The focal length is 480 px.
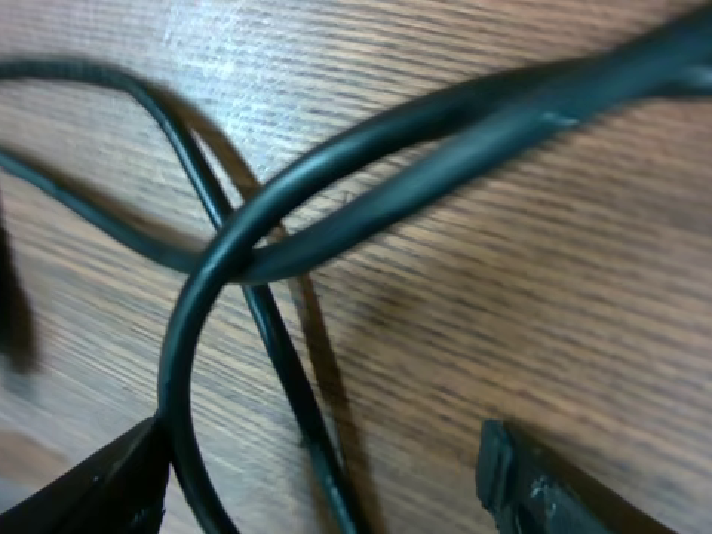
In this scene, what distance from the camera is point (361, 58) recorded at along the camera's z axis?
4.09 inches

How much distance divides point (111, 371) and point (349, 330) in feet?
0.239

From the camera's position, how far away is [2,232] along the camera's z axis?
0.466 ft

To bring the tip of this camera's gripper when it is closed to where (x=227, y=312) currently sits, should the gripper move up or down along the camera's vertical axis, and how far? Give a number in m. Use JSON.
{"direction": "up", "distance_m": 0.023}

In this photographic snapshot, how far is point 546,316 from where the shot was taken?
0.097 m

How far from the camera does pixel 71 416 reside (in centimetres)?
13.8

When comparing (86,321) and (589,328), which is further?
(86,321)

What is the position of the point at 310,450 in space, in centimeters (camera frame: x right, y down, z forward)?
(-1.1, 4.3, 11.1)

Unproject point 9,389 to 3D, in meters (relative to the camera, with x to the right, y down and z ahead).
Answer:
(-0.110, 0.039, 0.146)

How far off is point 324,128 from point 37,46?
0.305 ft

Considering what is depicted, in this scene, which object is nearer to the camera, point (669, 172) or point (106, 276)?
point (669, 172)

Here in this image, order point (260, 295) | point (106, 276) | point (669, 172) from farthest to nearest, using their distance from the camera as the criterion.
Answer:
point (106, 276) → point (260, 295) → point (669, 172)

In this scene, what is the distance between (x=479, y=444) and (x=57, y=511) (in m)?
0.078

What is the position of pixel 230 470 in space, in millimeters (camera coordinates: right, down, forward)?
(-32, 53, 122)

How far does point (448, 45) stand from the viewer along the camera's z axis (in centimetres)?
9.8

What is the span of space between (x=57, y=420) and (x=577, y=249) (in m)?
0.149

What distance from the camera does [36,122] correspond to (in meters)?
0.134

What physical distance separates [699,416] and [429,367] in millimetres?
49

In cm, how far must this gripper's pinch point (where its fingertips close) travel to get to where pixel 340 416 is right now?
1.7

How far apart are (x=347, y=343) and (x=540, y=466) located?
0.048 meters

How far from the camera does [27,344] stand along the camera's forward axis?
142 millimetres

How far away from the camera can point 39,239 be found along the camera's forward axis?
13.7 centimetres

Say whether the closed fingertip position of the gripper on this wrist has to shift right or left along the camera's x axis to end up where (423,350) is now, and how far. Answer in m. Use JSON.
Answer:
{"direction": "right", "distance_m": 0.019}

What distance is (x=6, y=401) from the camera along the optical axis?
0.147 metres

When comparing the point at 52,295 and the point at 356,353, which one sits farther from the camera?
the point at 52,295

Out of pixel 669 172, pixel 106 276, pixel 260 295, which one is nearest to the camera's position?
pixel 669 172

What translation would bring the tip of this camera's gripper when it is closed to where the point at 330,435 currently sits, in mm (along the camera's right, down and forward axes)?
(-1, 5, 18)
